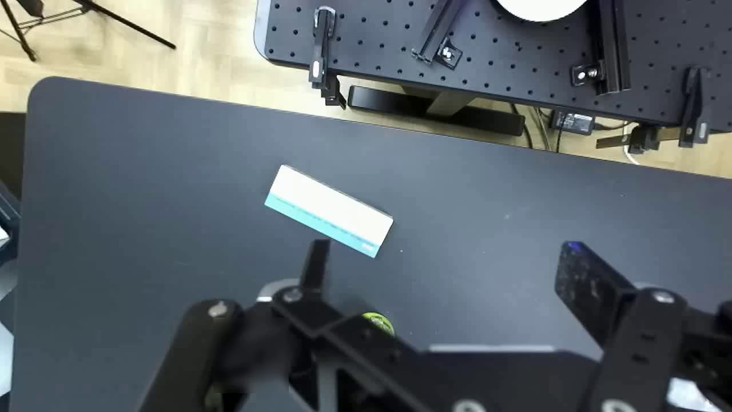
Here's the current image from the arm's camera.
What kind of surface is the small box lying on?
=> A dark, flat tabletop
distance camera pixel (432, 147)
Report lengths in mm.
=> Approx. 721 mm
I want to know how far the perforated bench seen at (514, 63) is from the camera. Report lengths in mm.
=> Approx. 642 mm
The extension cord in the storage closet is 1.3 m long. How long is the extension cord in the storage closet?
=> The extension cord in the storage closet is 1.3 m long.
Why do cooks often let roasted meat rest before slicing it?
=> Resting helps the meat keep more of its juices when it is cut.
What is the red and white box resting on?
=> The box is white and blue, not red; it's on a dark table.
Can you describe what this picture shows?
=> A view from above of a dark tabletop with a white and light blue box on it, black gripper parts in the foreground, and a black perforated bench beyond on a light wood-look floor.
